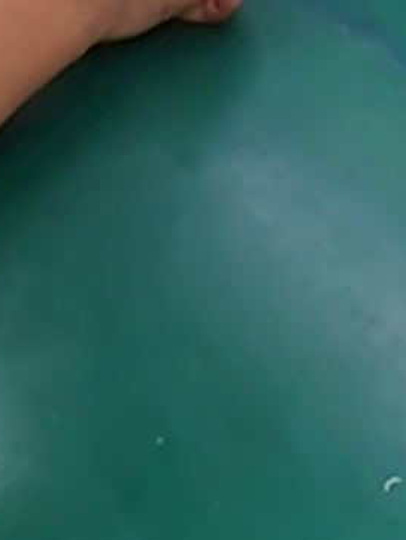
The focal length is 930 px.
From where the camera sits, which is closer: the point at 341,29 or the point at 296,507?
the point at 296,507

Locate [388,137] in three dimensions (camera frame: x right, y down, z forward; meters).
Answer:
(0.093, -0.066, 0.461)

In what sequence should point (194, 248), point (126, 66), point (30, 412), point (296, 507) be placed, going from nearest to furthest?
point (296, 507)
point (30, 412)
point (194, 248)
point (126, 66)

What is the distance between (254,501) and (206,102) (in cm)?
22.7

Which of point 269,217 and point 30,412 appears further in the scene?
point 269,217

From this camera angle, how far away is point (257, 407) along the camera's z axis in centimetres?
36.0

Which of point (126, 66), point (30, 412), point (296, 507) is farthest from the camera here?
point (126, 66)

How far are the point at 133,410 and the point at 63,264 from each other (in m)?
0.086

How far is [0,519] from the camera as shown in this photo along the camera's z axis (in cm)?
33.5

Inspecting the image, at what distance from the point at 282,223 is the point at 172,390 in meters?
0.100

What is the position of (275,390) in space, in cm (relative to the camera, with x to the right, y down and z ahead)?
(2.8, 4.7, 36.6)

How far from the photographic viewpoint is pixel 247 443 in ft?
1.147

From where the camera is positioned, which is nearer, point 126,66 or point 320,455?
point 320,455

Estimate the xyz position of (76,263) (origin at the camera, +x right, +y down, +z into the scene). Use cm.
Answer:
(-5.6, -0.3, 41.7)

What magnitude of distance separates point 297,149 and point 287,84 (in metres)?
0.057

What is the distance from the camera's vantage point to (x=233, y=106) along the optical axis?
484 mm

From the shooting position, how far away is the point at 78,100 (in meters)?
0.474

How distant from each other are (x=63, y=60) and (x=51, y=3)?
0.103ft

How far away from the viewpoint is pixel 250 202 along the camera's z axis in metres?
0.437

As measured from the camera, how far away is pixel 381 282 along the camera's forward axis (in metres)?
0.399

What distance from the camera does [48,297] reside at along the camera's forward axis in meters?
0.409

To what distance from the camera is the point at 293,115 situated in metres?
0.477

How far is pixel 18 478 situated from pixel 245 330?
107 mm
